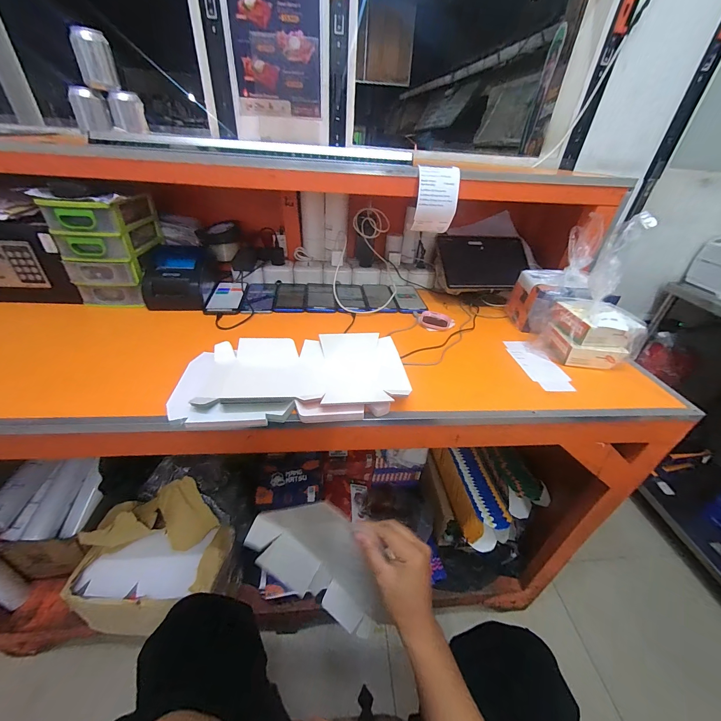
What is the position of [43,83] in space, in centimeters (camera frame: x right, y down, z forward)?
(-106.9, -93.4, 105.6)

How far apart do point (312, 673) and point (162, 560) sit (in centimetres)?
57.7

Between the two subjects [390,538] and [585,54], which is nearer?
[390,538]

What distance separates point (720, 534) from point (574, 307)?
4.128 ft

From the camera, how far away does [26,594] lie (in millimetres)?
860

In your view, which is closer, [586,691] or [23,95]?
[586,691]

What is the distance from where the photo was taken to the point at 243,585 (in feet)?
2.95

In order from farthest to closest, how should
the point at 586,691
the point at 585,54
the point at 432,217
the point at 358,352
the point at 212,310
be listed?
the point at 586,691 > the point at 585,54 > the point at 212,310 > the point at 432,217 > the point at 358,352

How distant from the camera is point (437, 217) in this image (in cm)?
65.9

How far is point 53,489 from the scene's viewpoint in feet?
2.87

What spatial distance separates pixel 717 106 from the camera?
1.31m

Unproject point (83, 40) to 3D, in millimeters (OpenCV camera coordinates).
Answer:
(-585, -674, 661)

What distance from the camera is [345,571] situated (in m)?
0.50

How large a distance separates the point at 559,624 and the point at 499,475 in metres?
0.63

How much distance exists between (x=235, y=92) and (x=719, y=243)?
1651 millimetres

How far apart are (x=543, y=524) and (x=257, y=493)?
847mm

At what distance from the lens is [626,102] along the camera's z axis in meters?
0.88

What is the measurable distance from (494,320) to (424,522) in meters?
0.71

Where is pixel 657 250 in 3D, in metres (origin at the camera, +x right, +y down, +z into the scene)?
(1.125, -0.418, 1.189)

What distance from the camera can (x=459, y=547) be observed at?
3.298 ft

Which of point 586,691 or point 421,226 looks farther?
point 586,691

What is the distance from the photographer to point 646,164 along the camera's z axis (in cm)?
97.9

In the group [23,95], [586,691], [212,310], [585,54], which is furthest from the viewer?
[23,95]
